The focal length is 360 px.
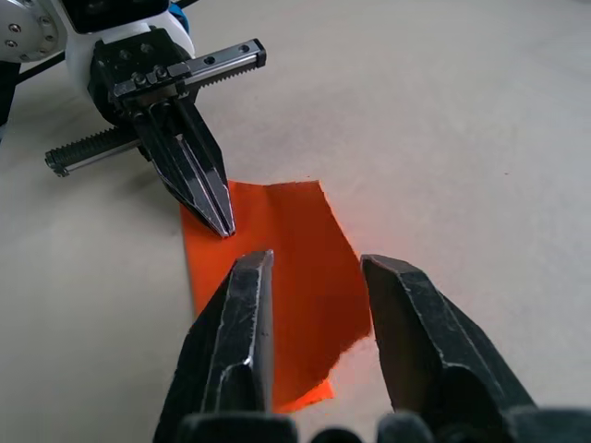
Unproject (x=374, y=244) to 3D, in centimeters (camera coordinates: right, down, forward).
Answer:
(3.2, 1.0, 15.0)

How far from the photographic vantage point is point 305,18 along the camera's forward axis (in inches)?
11.27

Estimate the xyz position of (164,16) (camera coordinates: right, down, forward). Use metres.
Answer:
(-0.065, -0.100, 0.177)

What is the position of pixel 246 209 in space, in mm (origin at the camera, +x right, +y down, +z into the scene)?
(-25, -5, 180)

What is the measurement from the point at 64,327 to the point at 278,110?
16.0 cm

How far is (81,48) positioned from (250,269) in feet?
0.52

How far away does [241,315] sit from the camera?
67 mm

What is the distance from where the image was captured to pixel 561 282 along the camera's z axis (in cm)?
12.4

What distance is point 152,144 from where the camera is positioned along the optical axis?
0.17 m

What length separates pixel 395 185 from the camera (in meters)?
0.17

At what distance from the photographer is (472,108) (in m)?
0.19

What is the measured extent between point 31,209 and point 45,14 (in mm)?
107

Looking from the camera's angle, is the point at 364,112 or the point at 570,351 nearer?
the point at 570,351

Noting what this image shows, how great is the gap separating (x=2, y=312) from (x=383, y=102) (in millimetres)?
221

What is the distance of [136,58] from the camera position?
16.7 centimetres

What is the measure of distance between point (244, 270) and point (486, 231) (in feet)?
0.35

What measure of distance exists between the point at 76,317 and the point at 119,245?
3.9 cm

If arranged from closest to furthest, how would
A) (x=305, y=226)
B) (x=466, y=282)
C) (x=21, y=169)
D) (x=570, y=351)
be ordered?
1. (x=570, y=351)
2. (x=466, y=282)
3. (x=305, y=226)
4. (x=21, y=169)

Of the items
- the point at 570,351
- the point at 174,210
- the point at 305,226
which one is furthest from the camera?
the point at 174,210

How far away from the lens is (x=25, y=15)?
0.19 metres

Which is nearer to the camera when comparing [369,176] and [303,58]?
[369,176]

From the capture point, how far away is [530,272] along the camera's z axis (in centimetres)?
12.9

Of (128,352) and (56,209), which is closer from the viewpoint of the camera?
(128,352)
